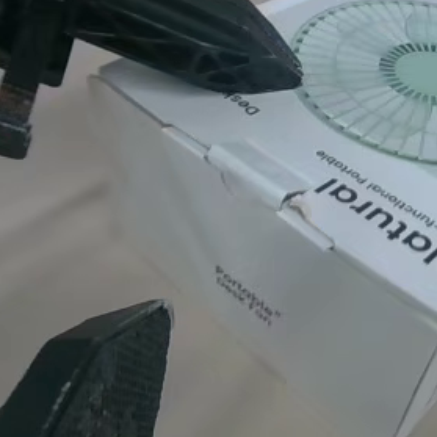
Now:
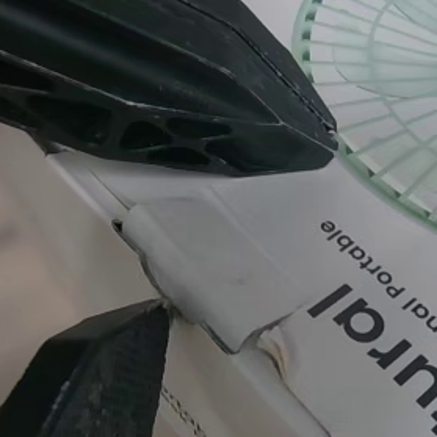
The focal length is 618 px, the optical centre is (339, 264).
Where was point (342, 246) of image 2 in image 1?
[329, 162]
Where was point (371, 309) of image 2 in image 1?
[349, 188]
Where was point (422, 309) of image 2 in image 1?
[377, 187]
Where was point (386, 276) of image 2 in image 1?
[356, 174]
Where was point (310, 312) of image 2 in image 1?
[316, 191]
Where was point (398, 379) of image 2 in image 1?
[367, 217]
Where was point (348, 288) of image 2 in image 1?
[335, 180]
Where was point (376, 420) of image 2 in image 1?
[356, 235]
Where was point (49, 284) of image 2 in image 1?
[123, 259]
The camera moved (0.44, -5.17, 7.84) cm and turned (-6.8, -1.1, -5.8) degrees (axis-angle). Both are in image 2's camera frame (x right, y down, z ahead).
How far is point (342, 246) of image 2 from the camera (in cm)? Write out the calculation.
In image 1: (329, 162)
Lens distortion: small
With the camera's turn undone = (329, 162) rotated by (6.8, 1.1, 5.8) degrees = (355, 85)
Disparity in y = 85 - 246 = -161 px
Pixels from centre = 85 - 264 = -179 px
Depth = (focal length * move down - pixels from centre * move ahead) / disparity = (618 * (-5.17) - (-179) * 7.84) / (-161) = (-3195.06 - (-1403.36)) / (-161) = -1791.7 / (-161) = 11.1 cm
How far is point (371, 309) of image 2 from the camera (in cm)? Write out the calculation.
In image 1: (349, 188)
Lens distortion: small
With the camera's turn undone = (349, 188) rotated by (6.8, 1.1, 5.8) degrees = (373, 114)
Disparity in y = 114 - 309 = -195 px
Pixels from centre = 114 - 264 = -150 px
Depth = (focal length * move down - pixels from centre * move ahead) / disparity = (618 * (-5.17) - (-150) * 7.84) / (-195) = (-3195.06 - (-1176)) / (-195) = -2019.06 / (-195) = 10.4 cm
